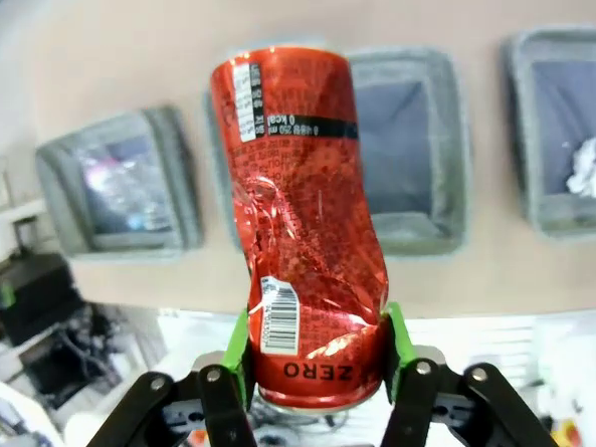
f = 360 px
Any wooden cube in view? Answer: No.
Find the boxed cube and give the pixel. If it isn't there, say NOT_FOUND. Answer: NOT_FOUND
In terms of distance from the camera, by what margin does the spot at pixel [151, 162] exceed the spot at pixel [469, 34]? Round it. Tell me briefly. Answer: 18 cm.
